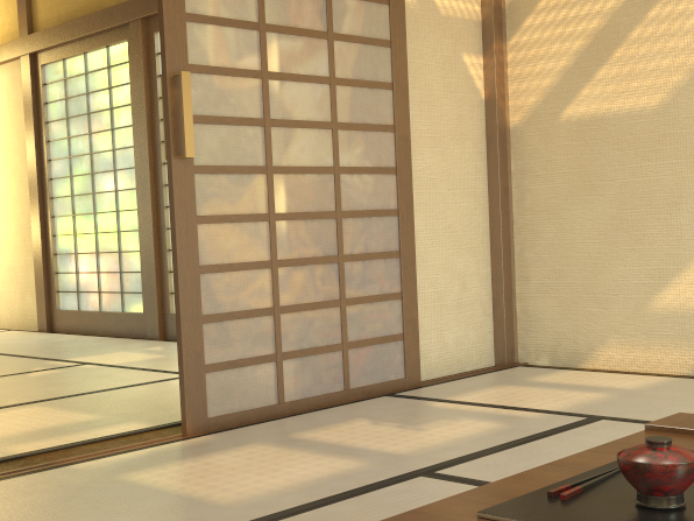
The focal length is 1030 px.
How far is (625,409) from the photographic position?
382cm

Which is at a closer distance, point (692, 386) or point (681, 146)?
point (692, 386)

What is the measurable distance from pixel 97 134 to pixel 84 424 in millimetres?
4122

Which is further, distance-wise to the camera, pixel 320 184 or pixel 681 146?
pixel 681 146

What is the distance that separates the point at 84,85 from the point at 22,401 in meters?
3.74

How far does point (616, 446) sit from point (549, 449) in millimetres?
1579

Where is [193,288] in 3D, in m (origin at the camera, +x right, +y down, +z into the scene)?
(-0.55, 0.10, 3.67)

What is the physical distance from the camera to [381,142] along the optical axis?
4443 millimetres

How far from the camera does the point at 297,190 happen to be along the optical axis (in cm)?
407

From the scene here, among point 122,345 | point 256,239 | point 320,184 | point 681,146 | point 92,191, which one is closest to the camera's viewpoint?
point 256,239

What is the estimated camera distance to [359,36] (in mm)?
4342

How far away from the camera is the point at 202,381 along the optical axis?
12.1 ft

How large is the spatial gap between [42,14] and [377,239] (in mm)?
4777

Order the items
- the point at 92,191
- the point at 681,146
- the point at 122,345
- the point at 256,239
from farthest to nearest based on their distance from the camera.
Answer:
the point at 92,191
the point at 122,345
the point at 681,146
the point at 256,239

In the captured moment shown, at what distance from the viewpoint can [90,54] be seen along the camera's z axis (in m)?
7.65

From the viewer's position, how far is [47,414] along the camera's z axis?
4.21 m

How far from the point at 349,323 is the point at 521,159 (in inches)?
56.2

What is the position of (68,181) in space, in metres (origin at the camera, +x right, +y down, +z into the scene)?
(-2.18, -0.62, 7.96)

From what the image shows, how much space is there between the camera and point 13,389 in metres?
4.96

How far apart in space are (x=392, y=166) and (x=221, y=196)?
3.22ft

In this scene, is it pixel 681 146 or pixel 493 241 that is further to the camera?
pixel 493 241

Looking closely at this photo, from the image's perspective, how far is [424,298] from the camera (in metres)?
4.80

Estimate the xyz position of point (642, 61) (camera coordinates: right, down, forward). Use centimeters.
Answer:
(130, -88, 471)
